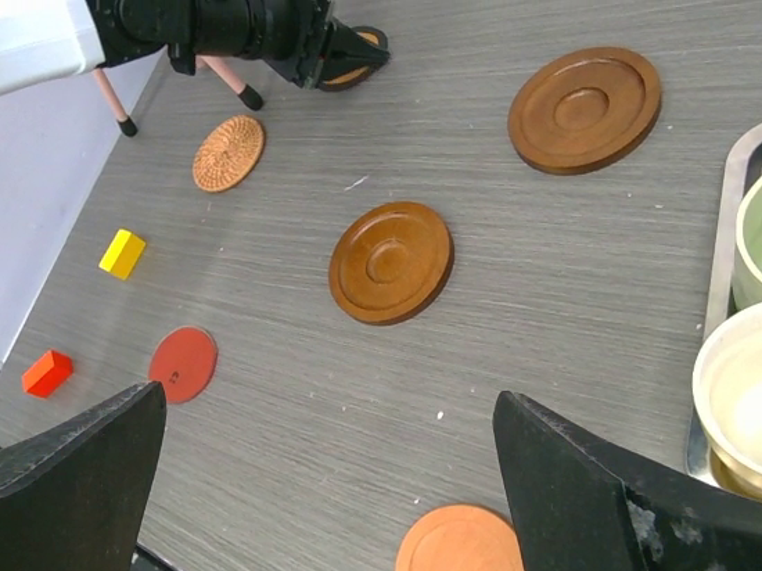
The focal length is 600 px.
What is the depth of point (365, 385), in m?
0.47
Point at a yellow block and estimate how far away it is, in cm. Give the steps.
Pixel: (126, 248)
Edge pixels: (111, 274), (134, 234)
Size in pixels = √((134 - 111)² + (274 - 234)²) = 46 px
Real size ≈ 5.1 cm
Distance from the camera = focal length · real size / size in pixels = 600 · 5.1 / 46 = 66.5 cm
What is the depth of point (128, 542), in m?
0.13
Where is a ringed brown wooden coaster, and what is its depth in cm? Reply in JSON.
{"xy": [583, 115], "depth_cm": 45.3}
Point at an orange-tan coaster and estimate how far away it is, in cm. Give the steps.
Pixel: (227, 154)
Edge pixels: (198, 185), (259, 123)
Size in pixels = √((259 - 198)² + (185 - 123)²) = 87 px
Real size ≈ 9.7 cm
Distance from the camera = focal length · real size / size in pixels = 600 · 9.7 / 87 = 66.9 cm
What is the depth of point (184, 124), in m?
0.74
